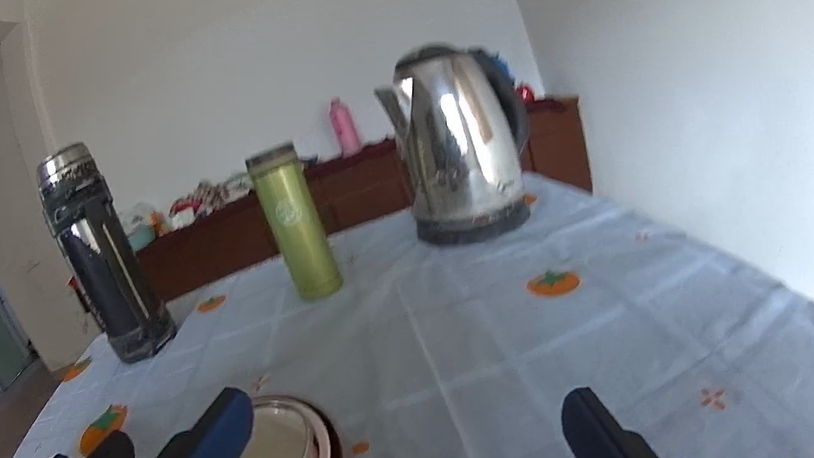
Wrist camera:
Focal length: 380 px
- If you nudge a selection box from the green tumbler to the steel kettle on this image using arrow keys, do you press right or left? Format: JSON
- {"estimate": "right"}
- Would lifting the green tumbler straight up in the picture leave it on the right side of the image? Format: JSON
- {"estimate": "no"}
